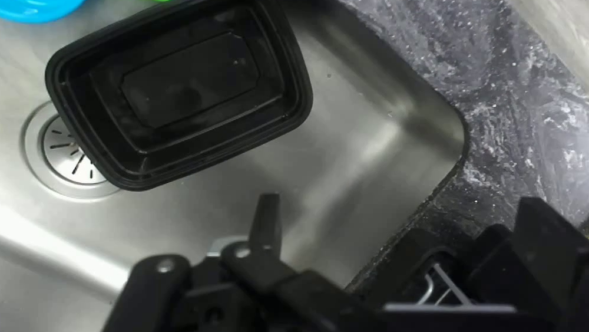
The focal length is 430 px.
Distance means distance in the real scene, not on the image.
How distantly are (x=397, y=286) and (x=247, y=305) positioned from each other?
268 millimetres

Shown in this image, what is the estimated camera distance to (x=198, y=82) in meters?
0.445

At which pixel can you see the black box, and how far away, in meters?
[188, 80], 0.443 meters

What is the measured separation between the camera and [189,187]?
491 mm

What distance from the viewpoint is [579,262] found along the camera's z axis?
0.395ft

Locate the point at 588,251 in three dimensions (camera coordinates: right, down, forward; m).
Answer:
(0.084, 0.025, 0.120)

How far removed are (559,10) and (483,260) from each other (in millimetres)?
1198

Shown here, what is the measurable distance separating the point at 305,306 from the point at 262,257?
0.029m

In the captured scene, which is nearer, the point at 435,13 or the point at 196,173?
the point at 435,13

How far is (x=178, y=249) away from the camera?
1.702ft

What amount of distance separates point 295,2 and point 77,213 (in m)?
0.322

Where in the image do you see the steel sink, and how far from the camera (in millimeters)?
(332, 138), 489 millimeters

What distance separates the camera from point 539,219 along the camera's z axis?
0.140 meters

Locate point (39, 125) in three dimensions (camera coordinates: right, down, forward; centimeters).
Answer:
(-25.3, -4.0, 44.7)

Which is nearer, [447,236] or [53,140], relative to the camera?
[447,236]

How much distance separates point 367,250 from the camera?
0.432m

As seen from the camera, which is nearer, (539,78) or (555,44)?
(539,78)

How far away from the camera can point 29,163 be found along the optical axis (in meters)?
0.459

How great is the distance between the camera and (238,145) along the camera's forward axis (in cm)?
43.7
